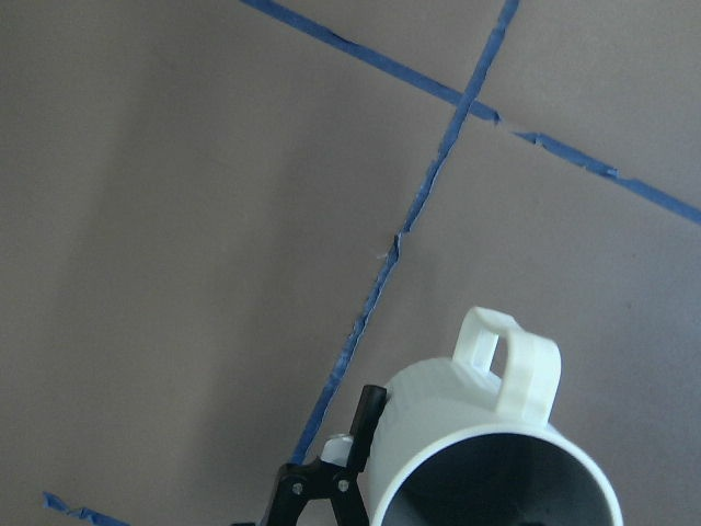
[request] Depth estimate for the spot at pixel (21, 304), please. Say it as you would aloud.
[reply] thirty-six centimetres
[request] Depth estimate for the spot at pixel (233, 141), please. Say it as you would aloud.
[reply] thirty-six centimetres
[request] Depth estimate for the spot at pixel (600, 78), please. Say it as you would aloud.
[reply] thirty-seven centimetres
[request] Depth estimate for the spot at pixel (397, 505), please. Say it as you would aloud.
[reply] twenty-three centimetres
